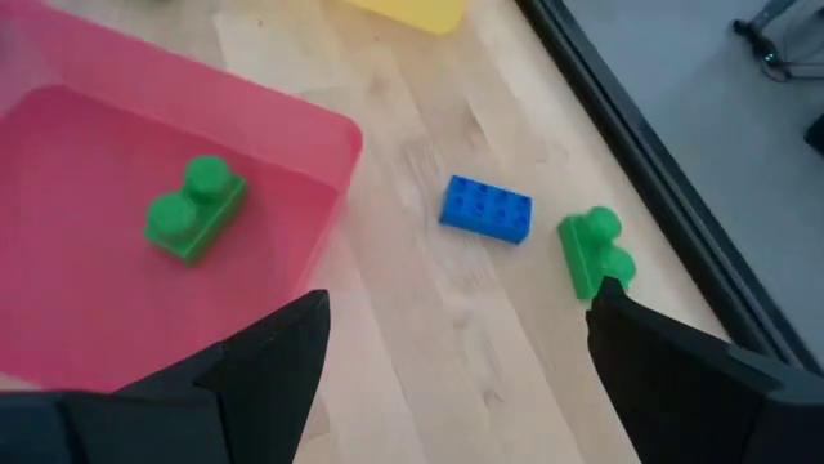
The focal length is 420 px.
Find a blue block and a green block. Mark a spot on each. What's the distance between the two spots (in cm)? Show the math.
Blue block: pixel (487, 210), depth ~ 29.7 cm
Green block: pixel (189, 214), depth ~ 23.8 cm
Gap in the image plane ~ 18.1 cm
Depth gap = 29.7 - 23.8 = 5.9 cm
Distance = sqrt(gap in the image plane**2 + depth gap**2) = sqrt(18.1**2 + 5.9**2) = 19.0 cm
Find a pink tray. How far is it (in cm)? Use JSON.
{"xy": [116, 108], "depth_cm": 29.9}
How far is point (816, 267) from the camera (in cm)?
154.6
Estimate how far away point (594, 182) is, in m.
0.354
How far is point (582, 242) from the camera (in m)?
0.302
